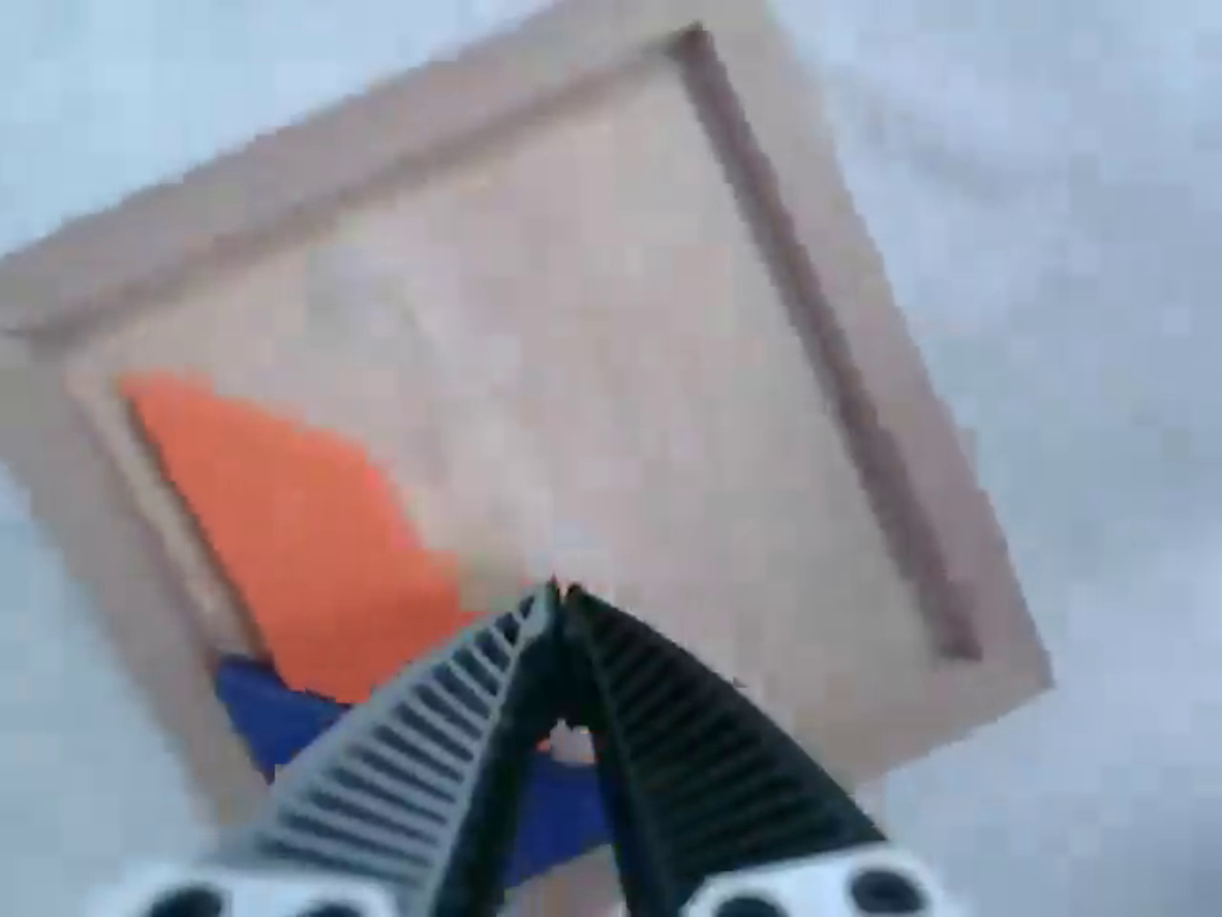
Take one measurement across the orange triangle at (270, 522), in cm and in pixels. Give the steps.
Real size ≈ 2.6 cm
Endpoints: (214, 555), (373, 464)
Size in the image = √((373 − 214)² + (555 − 464)²) = 183 px
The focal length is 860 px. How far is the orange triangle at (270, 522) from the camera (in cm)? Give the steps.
Depth = focal length × real size / size in the image = 860 × 2.6 / 183 = 12.2 cm
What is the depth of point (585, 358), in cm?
13.2
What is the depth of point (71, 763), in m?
0.130
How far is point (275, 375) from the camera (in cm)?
12.8
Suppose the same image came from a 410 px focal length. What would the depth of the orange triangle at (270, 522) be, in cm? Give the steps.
Depth = focal length × real size / size in the image = 410 × 2.6 / 183 = 5.8 cm
